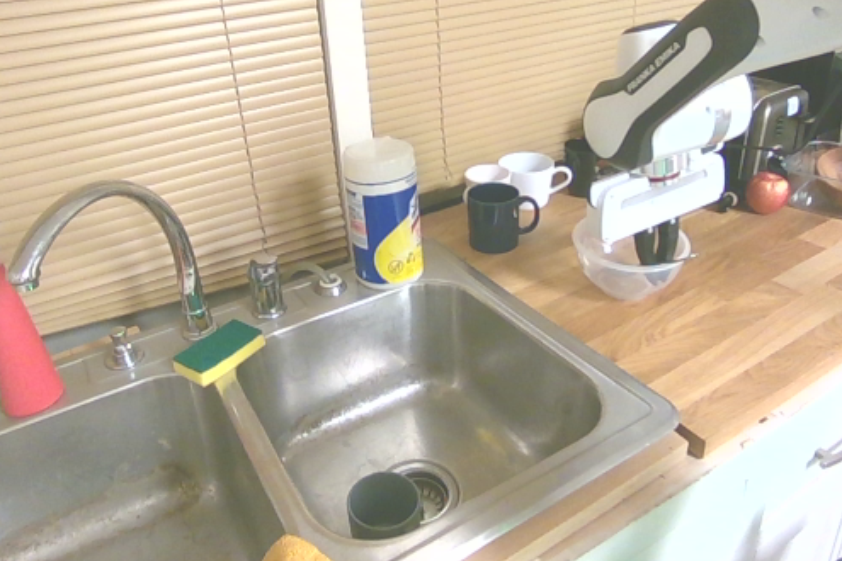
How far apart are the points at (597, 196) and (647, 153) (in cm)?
14.5
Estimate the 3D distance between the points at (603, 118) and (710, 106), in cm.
10.8
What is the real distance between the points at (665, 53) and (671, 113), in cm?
5.8
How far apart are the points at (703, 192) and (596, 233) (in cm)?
16.2
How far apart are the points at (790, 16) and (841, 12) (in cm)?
3.3
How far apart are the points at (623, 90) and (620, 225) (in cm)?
22.8
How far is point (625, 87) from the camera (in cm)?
66.3
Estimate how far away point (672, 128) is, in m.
0.681
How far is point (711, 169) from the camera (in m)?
0.869
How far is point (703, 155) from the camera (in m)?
0.835
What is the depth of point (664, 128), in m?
0.669
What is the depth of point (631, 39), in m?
0.772
